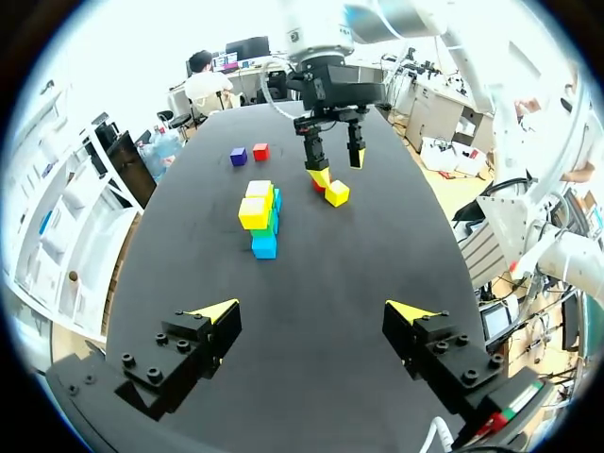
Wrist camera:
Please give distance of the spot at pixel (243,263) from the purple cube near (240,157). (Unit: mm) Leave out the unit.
259
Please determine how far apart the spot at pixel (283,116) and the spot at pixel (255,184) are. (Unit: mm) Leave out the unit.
460
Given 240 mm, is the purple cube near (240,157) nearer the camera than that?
Nope
